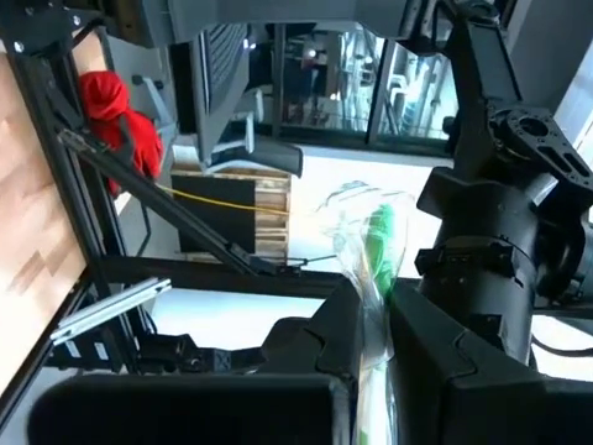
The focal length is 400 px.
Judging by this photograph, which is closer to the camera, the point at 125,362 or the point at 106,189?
the point at 106,189

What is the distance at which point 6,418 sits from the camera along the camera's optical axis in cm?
44.6

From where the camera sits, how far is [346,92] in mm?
3465

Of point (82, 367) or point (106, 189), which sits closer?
point (106, 189)

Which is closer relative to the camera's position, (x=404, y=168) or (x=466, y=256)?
(x=466, y=256)

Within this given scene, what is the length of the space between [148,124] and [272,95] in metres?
2.98

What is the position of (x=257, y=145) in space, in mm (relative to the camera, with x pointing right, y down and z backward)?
(-277, -566, -2981)

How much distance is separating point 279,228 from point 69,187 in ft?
11.10

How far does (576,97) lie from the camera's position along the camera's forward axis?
9.975 feet

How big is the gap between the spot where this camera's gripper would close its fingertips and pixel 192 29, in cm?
35.5

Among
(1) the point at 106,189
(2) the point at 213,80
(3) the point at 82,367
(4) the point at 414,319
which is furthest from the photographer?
(2) the point at 213,80

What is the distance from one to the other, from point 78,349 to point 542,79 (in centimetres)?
364.0

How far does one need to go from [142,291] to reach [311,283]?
0.24 meters

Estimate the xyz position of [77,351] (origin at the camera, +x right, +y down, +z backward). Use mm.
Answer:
(-353, 210, -676)

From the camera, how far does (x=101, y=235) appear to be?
1.957ft

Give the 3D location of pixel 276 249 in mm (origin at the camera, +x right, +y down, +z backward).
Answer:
(-193, 267, -4046)

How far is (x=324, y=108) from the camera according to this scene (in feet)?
11.66

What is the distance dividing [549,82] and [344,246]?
3.81 m

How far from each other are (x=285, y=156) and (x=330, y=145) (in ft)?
2.72

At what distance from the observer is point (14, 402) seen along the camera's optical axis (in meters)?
0.46

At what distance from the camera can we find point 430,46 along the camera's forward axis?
0.40 m

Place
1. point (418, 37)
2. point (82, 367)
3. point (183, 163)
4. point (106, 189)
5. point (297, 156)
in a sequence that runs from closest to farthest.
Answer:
point (418, 37)
point (106, 189)
point (82, 367)
point (297, 156)
point (183, 163)

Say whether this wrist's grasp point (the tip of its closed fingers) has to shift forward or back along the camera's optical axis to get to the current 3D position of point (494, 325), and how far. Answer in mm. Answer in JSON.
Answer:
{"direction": "forward", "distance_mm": 60}

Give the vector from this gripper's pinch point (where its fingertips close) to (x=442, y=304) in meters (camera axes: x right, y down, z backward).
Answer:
(0.048, 0.018, -0.072)

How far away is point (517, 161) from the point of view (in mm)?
228

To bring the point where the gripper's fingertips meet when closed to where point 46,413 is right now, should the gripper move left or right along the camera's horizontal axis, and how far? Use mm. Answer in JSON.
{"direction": "left", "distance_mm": 43}

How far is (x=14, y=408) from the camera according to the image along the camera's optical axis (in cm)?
45.6
